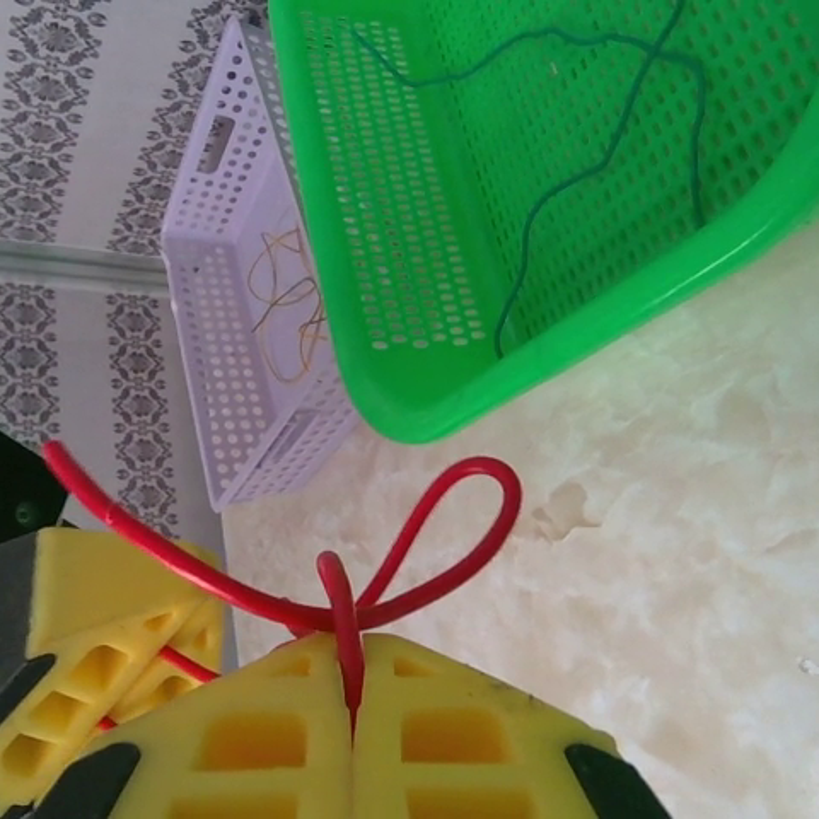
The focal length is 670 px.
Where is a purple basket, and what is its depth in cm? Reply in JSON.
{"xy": [232, 340], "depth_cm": 68.0}
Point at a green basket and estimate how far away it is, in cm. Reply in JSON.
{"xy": [386, 222], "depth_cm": 39.0}
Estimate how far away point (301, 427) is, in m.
0.49
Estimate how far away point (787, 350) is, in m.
0.26
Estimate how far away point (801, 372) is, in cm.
25.3
